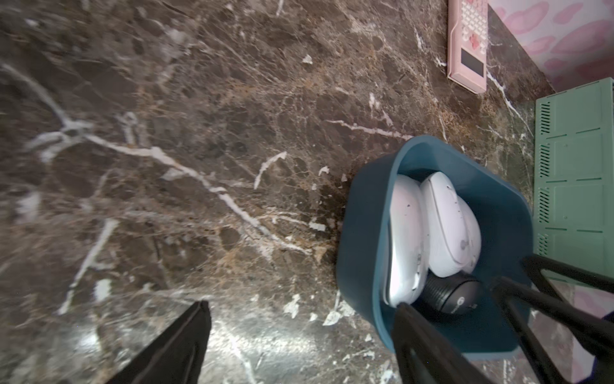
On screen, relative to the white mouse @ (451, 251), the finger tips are lower.
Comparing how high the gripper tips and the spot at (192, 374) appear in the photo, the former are higher.
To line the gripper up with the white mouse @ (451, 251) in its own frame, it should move 14 cm right and 5 cm down.
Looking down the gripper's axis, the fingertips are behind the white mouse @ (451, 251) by 9 cm.
